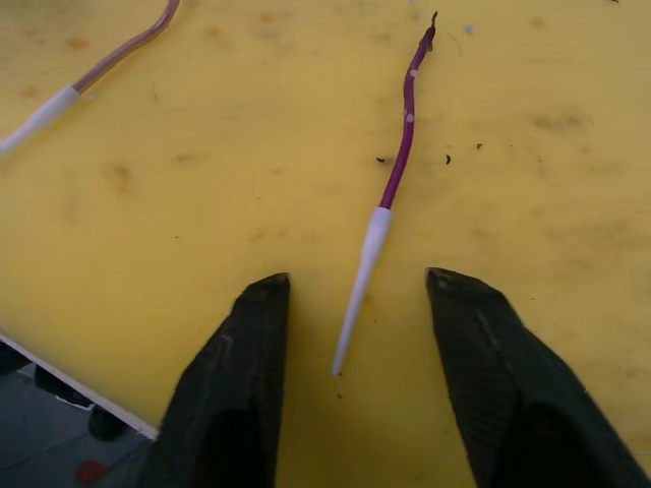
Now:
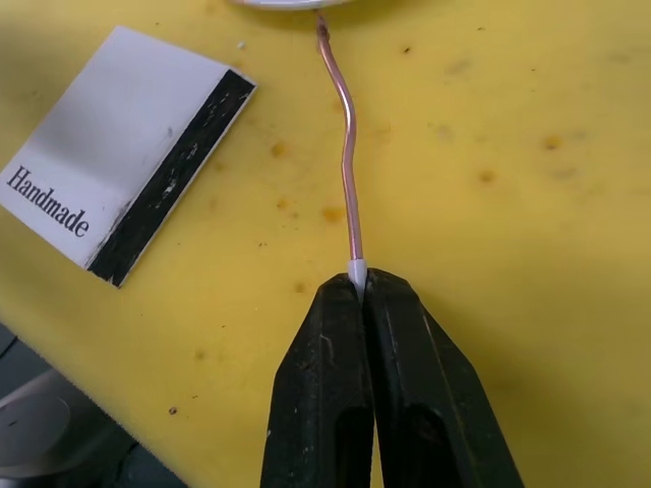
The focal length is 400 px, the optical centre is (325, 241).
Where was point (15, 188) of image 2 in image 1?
out of view
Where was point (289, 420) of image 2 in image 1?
on the gripper
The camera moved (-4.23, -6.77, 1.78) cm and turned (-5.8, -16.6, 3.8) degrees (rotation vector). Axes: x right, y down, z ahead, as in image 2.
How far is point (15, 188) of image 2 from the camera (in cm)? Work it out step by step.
In image 1: out of view, so can't triangulate
Depth by eye: about 14.7 cm
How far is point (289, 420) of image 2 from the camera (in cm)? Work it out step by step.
In image 1: it moves with the camera, so can't triangulate
Depth by eye: about 5.9 cm
